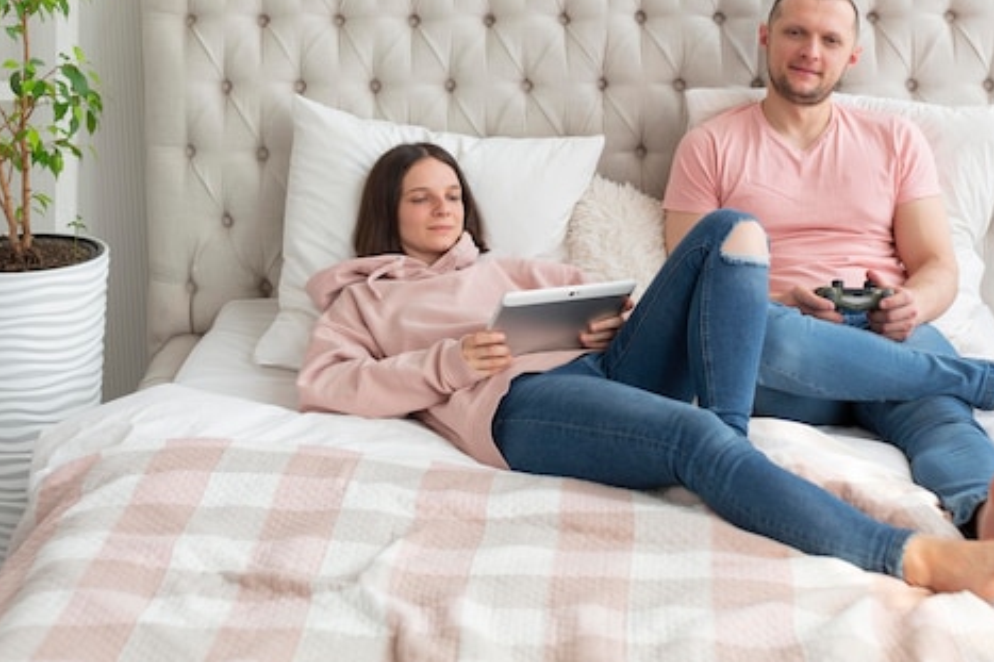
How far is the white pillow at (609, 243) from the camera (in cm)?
259.8
